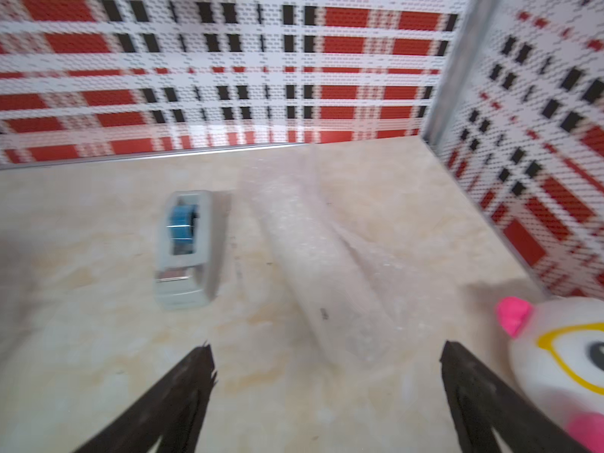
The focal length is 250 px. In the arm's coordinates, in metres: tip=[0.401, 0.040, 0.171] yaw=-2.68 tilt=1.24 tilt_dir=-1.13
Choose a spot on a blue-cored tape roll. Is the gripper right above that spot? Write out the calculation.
Blue-cored tape roll: pixel (181, 221)
Spot straight below the gripper: (315, 433)
Offset right in the image ~ -0.146 m
Offset up in the image ~ 0.154 m
Image right, in the arm's axes = (cos(yaw), sin(yaw)) = (cos(-2.68), sin(-2.68)) = (-0.895, -0.445)
Image up, in the arm's axes = (-sin(yaw), cos(yaw)) = (0.445, -0.895)
Move = offset right * image right + offset up * image up = -0.146 * (-0.895, -0.445) + 0.154 * (0.445, -0.895) = (0.199, -0.073) m
Goal = tip + move = (0.401, 0.040) + (0.199, -0.073) = (0.600, -0.033) m
Distance to move = sqrt(0.199**2 + (-0.073)**2) = 0.212 m
Lined up (within 0.02 m)? 0.212 >= 0.02, so no
